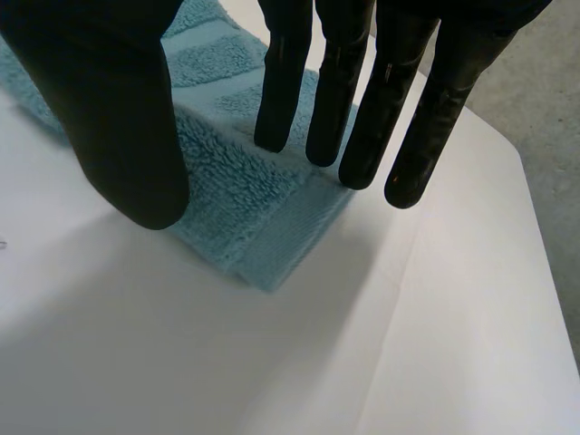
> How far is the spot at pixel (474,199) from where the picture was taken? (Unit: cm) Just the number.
31.9
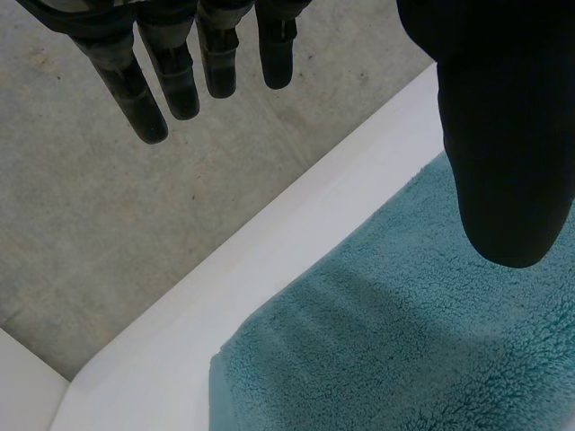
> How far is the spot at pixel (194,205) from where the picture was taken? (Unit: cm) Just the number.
63.7
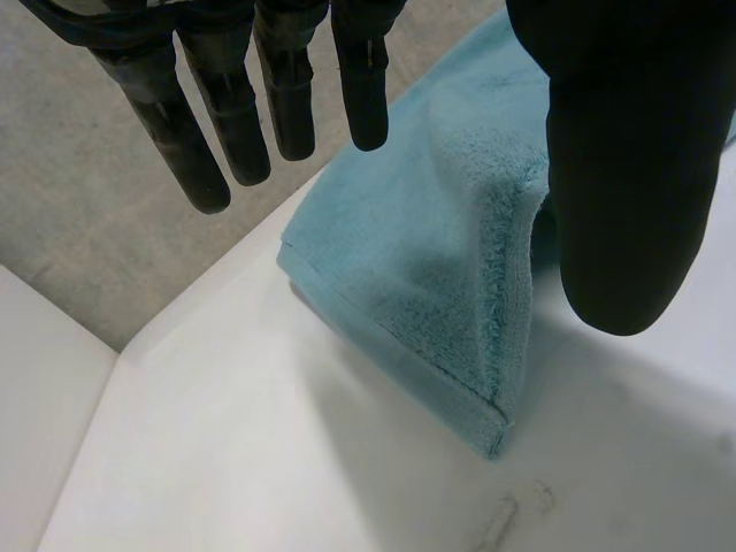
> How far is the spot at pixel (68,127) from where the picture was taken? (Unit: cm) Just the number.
53.6
